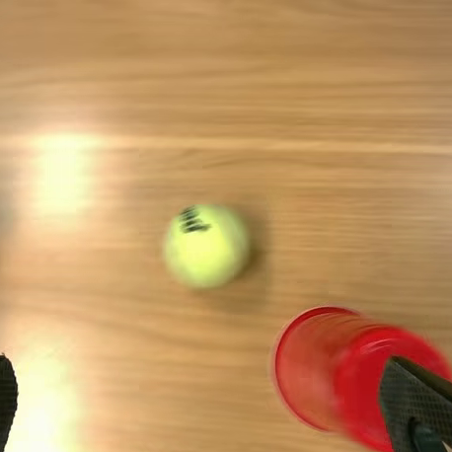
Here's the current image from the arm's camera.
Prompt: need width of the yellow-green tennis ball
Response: 67 mm

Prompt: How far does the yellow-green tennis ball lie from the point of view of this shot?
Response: 269 mm

